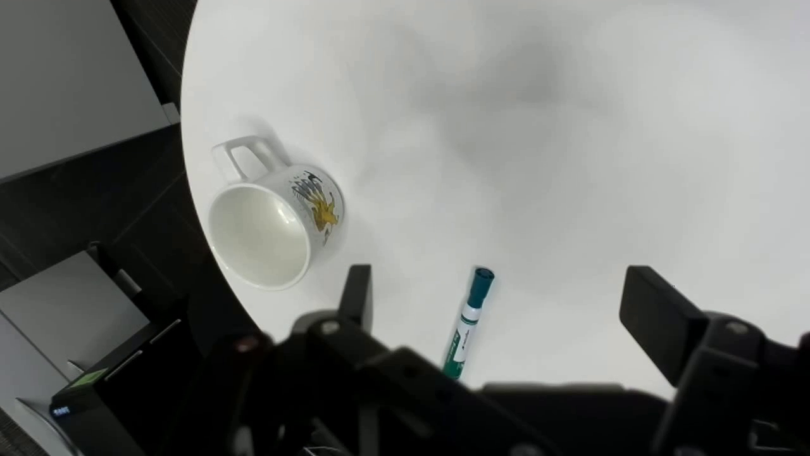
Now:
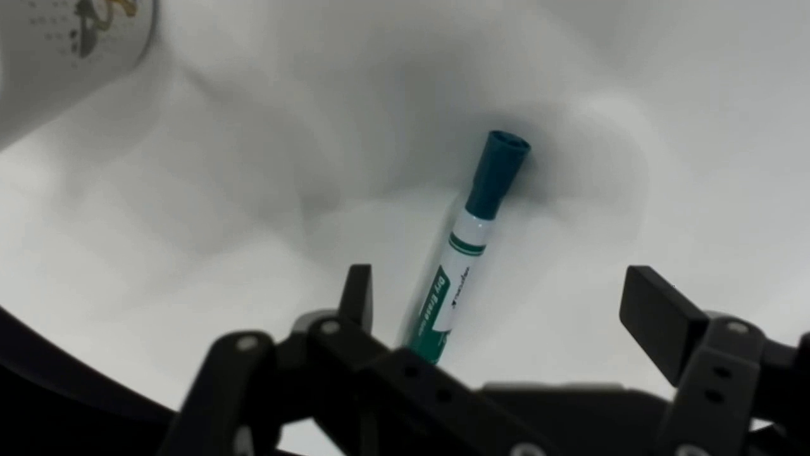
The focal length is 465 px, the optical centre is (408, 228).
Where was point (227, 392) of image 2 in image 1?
on the gripper
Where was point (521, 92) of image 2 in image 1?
[489, 253]
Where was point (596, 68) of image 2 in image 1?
[521, 247]
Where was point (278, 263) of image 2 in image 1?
[382, 319]
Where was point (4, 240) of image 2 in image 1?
[267, 298]
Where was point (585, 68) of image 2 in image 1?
[516, 246]
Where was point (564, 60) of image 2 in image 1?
[506, 242]
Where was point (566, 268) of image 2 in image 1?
[522, 336]
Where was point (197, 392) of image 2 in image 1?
on the gripper
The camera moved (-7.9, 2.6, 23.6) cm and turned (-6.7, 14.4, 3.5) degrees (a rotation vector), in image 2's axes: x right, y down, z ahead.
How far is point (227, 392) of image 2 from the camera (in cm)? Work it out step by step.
Same point in image 1: it moves with the camera, so can't triangulate
Depth by eye ≈ 9.2 cm
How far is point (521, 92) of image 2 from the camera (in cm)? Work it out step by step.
Same point in image 1: (489, 253)
Lens distortion: small
With the camera's turn undone = (489, 253) rotated by (6.7, -14.4, -3.5) degrees = (371, 197)
Disparity in x = 371 − 521 = -150 px
Pixels from centre = 371 − 408 = -37 px
Depth = (focal length × move right − pixels from centre × move ahead) ÷ disparity = (465 × (-7.9) − (-37) × 23.6) ÷ (-150) = (-3673.5 − (-873.2)) ÷ (-150) = -2800.3 ÷ (-150) = 18.7 cm
